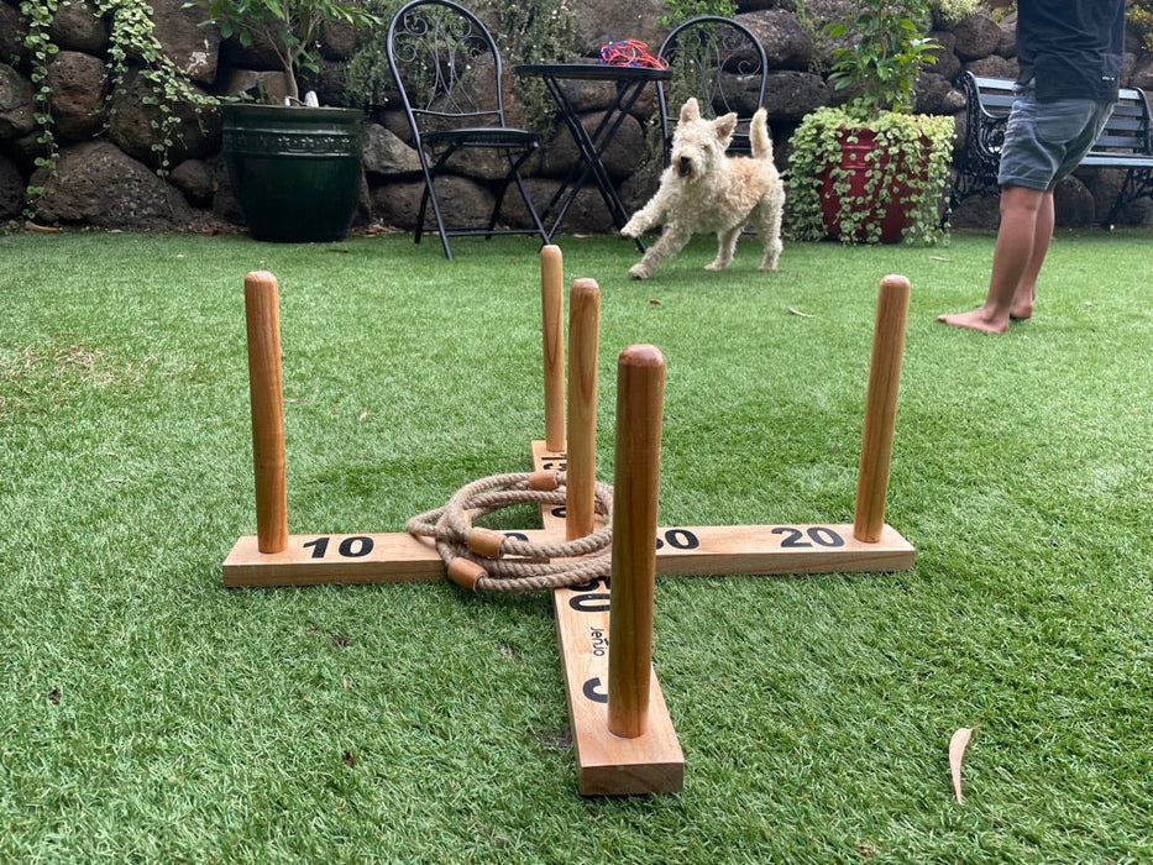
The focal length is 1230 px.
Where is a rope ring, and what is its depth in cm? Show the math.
Location: (506, 551)
Edges: (404, 527), (609, 544)
Size in pixels = √((609 − 404)² + (544 − 527)²) = 206 px
Physical size ≈ 15.2 cm
Distance from the camera = focal length × physical size / size in pixels = 1230 × 15.2 / 206 = 90.8 cm
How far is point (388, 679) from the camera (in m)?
0.820
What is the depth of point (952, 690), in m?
0.814
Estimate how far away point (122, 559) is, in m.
0.924
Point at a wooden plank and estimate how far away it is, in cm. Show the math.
Location: (671, 552)
Edges: (226, 562), (908, 548)
Size in pixels = √((908 − 226)² + (562 − 548)²) = 682 px
Physical size ≈ 51.1 cm
Distance from the camera = focal length × physical size / size in pixels = 1230 × 51.1 / 682 = 92.2 cm
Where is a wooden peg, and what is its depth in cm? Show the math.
Location: (634, 538)
Edges: (627, 734), (641, 345)
Size in pixels = √((641 − 627)² + (734 − 345)²) = 389 px
Physical size ≈ 22.8 cm
Distance from the camera = focal length × physical size / size in pixels = 1230 × 22.8 / 389 = 72.1 cm
